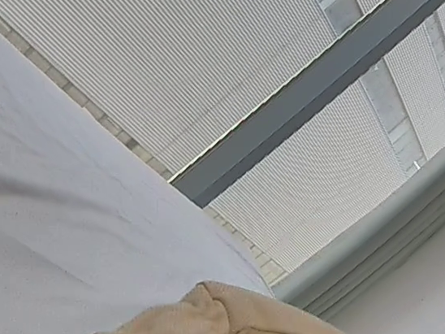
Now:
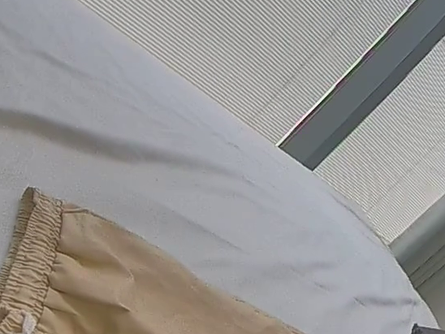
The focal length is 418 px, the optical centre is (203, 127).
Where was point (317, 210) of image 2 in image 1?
[193, 248]
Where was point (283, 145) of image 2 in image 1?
[184, 174]
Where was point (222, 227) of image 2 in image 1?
[77, 264]
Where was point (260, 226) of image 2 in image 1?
[122, 264]
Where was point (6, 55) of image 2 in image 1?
out of view
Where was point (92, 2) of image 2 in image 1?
out of view
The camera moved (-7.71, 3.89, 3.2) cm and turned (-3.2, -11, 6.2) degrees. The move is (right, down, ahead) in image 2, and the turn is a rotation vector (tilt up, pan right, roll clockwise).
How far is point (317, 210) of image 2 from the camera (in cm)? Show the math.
In image 1: (193, 248)
Lens distortion: small
Without the rotation = (193, 248) rotated by (3.2, 11, -6.2) degrees = (285, 221)
Parallax in x = 285 - 317 = -32 px
Pixels from centre = 285 - 203 = 82 px
Depth = (focal length * move right - pixels from centre * move ahead) / parallax = (418 * (-7.71) - 82 * 3.2) / (-32) = (-3222.78 - 262.4) / (-32) = -3485.18 / (-32) = 108.9 cm
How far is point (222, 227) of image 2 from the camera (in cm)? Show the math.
In image 1: (77, 264)
Lens distortion: too large to triangulate
Estimated depth ~ 60.5 cm
